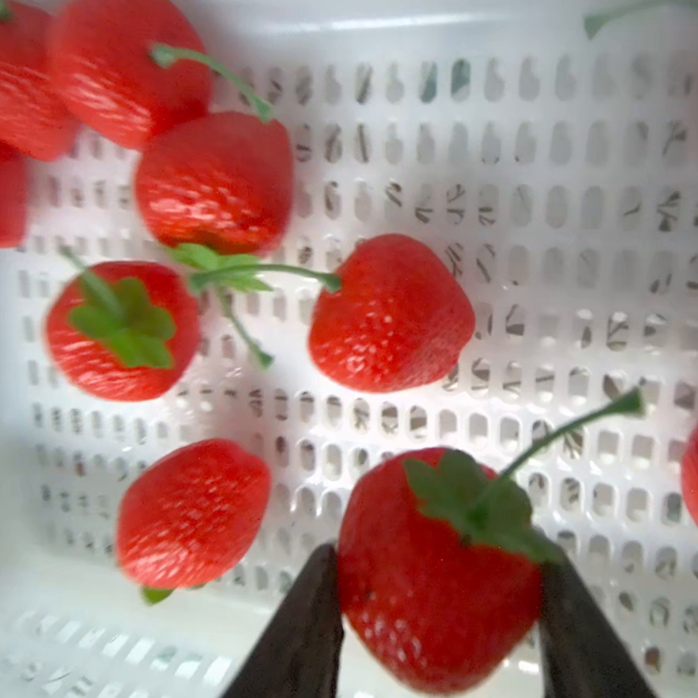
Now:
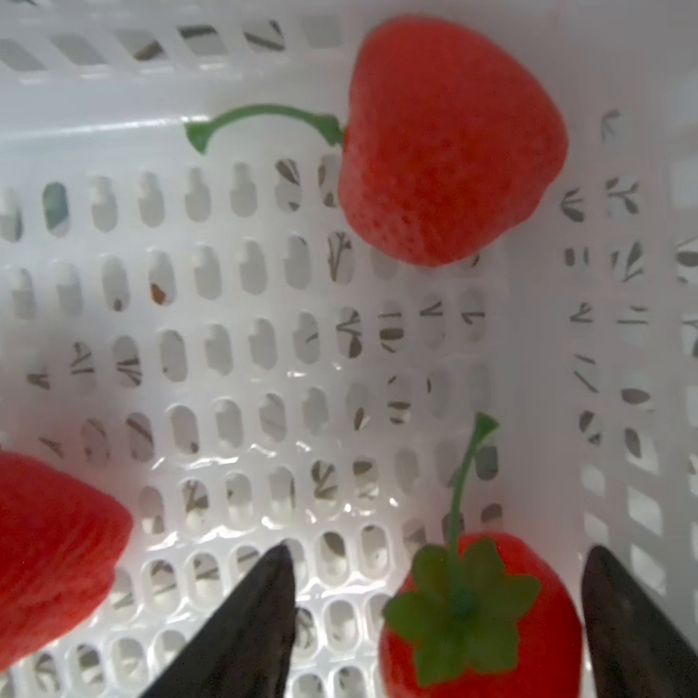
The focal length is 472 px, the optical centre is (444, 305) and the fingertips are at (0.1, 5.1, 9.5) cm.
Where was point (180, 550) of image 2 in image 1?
[499, 357]
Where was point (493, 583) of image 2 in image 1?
out of view
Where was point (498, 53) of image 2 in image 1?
out of view
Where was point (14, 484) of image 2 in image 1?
[434, 265]
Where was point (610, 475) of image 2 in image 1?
out of view
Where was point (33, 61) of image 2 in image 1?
out of view
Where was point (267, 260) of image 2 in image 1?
[611, 138]
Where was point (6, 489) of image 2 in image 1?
[431, 265]
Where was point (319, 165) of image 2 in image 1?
[670, 62]
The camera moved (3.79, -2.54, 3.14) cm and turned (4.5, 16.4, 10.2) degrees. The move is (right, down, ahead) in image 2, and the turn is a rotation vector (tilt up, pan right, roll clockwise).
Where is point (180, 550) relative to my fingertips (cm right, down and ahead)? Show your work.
In image 1: (499, 357)
Lens distortion: small
Corrected for the turn = (499, 357) rotated by (-4.5, -16.4, -10.2) degrees = (375, 397)
Parallax in x = 375 - 180 = 195 px
Pixels from centre = 375 - 444 = -69 px
Depth = (focal length * move right - pixels from centre * move ahead) / parallax = (472 * 3.79 - (-69) * 3.14) / 195 = (1788.88 - (-216.66)) / 195 = 2005.54 / 195 = 10.3 cm
Right of the camera ~ -5.7 cm
Down from the camera ~ 5.0 cm
From the fingertips = (right, down, depth) - fingertips = (-5.7, 5.0, 10.3) - (0.1, 5.1, 9.5) = (-5.8, -0.1, 0.8) cm
Between the fingers? no
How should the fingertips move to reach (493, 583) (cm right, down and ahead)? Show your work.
In image 1: out of view, so can't triangulate
Depth ~ 8.7 cm
Right of the camera ~ 0.9 cm
Down from the camera ~ 4.8 cm
From the fingertips = (right, down, depth) - fingertips = (0.9, 4.8, 8.7) - (0.1, 5.1, 9.5) = (0.8, -0.3, -0.8) cm
Between the fingers? yes
